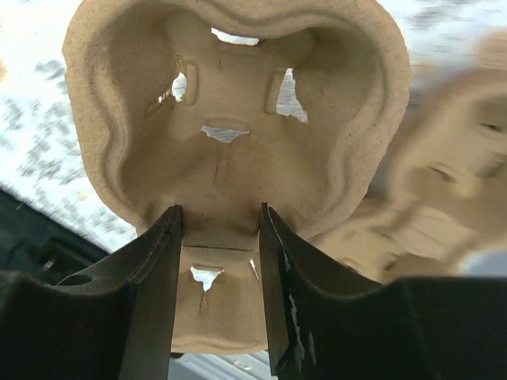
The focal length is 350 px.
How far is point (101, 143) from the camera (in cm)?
11.7
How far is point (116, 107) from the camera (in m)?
0.11
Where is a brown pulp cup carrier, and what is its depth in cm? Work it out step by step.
Location: (140, 30)
Opposite edges: (78, 135), (368, 182)
Apparent size = √((368 − 78)² + (182 − 135)²) = 294 px
Real size ≈ 10.1 cm
Distance from the camera = focal length × real size / apparent size = 350 × 10.1 / 294 = 12.0 cm
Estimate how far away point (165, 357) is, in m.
0.10
